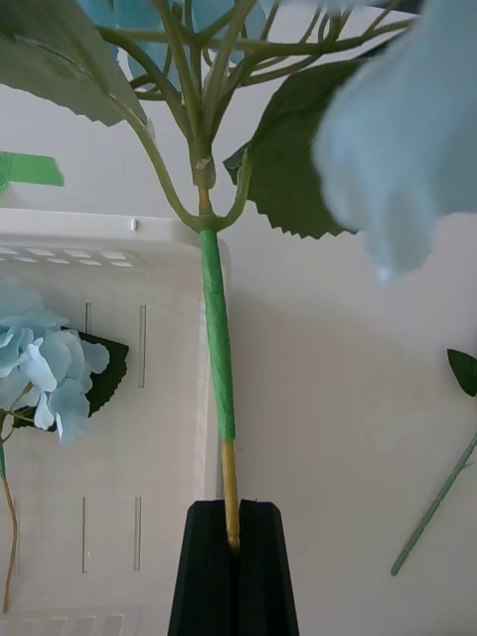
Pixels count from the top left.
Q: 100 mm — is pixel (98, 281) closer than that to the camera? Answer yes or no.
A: no
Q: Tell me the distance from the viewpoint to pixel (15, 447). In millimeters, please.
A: 343
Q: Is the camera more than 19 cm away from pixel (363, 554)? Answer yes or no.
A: yes
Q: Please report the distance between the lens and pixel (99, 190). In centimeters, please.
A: 34.4
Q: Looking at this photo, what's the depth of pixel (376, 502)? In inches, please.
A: 15.8
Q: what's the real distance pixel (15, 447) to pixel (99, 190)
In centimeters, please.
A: 24.1
